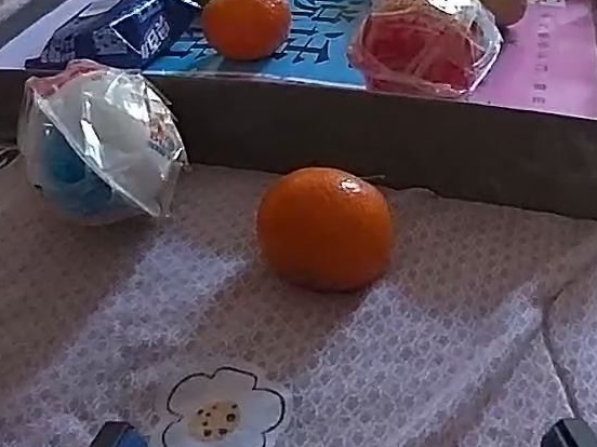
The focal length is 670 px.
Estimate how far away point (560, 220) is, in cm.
21.4
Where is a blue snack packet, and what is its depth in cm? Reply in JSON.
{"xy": [130, 29], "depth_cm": 28.1}
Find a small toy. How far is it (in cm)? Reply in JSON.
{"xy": [100, 141], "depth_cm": 18.1}
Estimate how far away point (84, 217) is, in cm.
18.7
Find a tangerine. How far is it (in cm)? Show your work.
Pixel: (322, 225)
Edge pixels: (255, 229), (392, 229)
Span in pixels = 392 - 255 = 137 px
True span: about 3.8 cm
Distance from the camera = focal length * true span / span in pixels = 670 * 3.8 / 137 = 18.6 cm
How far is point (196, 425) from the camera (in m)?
0.163
